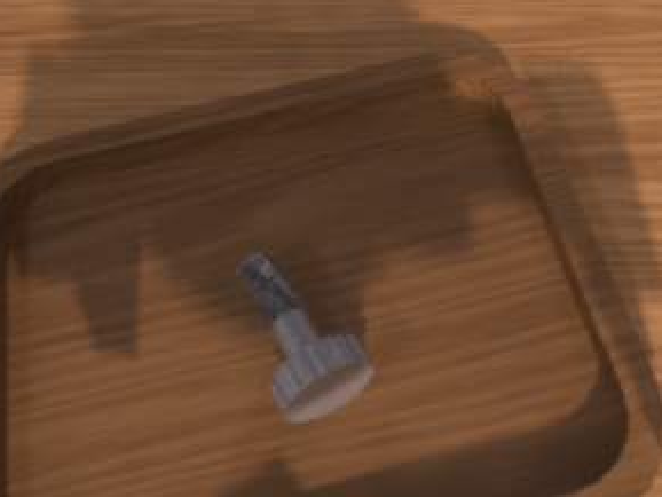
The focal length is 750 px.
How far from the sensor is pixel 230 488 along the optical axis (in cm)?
14.2

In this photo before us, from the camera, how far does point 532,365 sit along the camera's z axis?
145 millimetres

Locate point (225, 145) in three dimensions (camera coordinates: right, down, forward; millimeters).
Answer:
(-25, -24, 185)

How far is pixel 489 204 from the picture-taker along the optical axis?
0.543ft

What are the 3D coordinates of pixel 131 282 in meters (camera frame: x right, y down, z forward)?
(-0.043, 0.008, 0.169)

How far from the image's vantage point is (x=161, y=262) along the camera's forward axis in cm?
17.1

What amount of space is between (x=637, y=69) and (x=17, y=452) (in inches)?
6.51

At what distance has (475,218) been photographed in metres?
0.164

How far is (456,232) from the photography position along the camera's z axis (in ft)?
0.536

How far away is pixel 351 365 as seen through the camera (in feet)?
0.441

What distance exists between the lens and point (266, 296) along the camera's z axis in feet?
0.484
